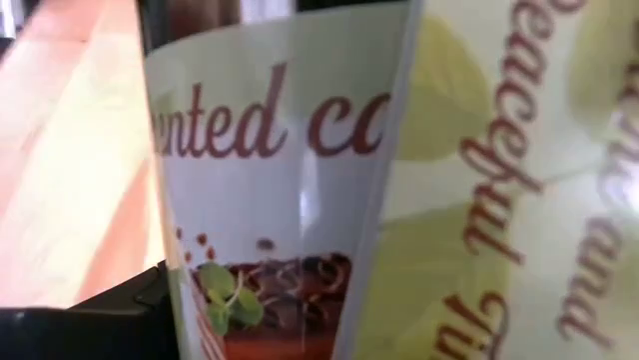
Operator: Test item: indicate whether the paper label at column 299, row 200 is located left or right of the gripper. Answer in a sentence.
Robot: To center on the paper label at column 299, row 200, the arm must translate left.
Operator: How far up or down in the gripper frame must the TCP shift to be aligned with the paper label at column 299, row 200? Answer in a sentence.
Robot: In the eye-in-hand camera, the up/down gap between the gripper's aim and the paper label at column 299, row 200 is 3.6 centimetres up.
